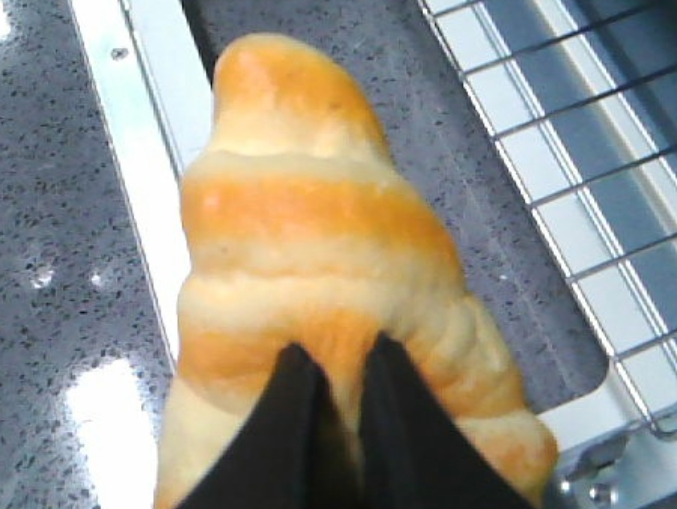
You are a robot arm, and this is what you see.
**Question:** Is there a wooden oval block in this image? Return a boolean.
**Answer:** False

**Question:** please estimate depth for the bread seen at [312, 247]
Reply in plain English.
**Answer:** As far as I can tell, the bread seen at [312, 247] is 117 mm from the camera.

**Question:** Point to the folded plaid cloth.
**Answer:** No folded plaid cloth in view, so I can't say.

